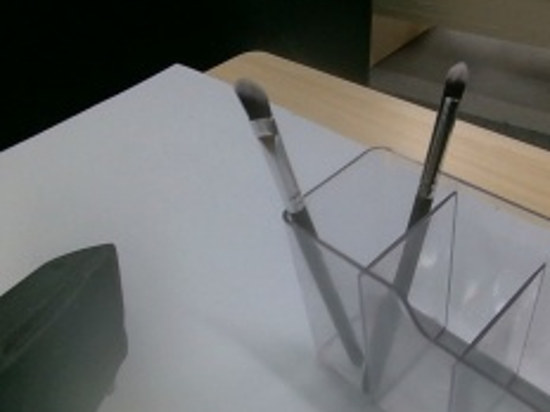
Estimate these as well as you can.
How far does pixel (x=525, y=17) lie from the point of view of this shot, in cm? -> 128.9 cm.
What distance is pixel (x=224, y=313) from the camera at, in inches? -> 11.8 in.
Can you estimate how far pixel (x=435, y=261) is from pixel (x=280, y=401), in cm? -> 10.6 cm.
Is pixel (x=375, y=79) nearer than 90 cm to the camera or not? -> No.
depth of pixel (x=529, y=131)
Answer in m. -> 1.417 m.
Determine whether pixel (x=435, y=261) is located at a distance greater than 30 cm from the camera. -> No.
